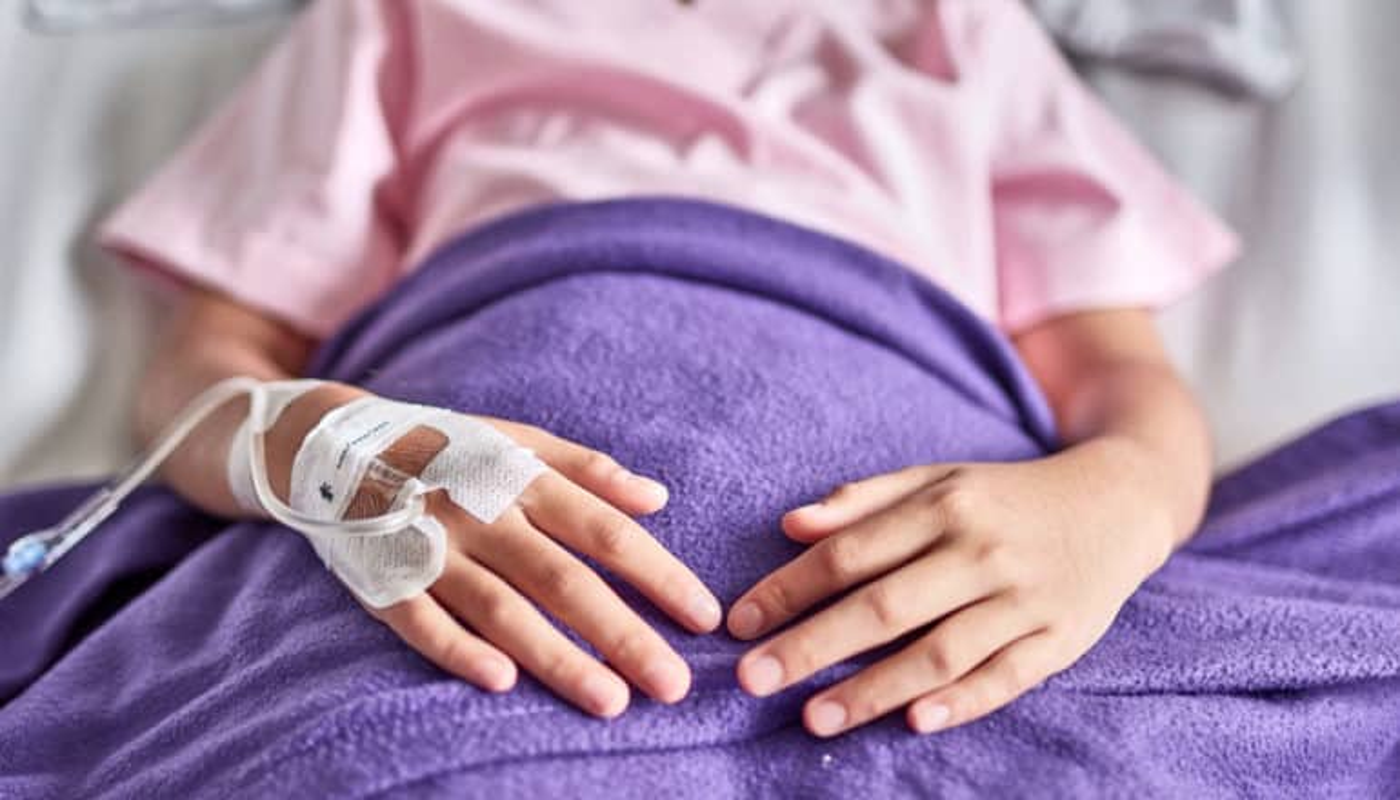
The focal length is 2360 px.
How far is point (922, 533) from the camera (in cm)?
74.2
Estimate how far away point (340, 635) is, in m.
0.72
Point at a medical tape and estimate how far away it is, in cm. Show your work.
Pixel: (360, 459)
Endpoints: (302, 530), (528, 450)
Apparent size = √((528 - 302)² + (530 - 450)²) = 240 px
Physical size ≈ 7.5 cm
Depth = focal length × physical size / apparent size = 2360 × 7.5 / 240 = 73.8 cm
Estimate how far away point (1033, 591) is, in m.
0.74
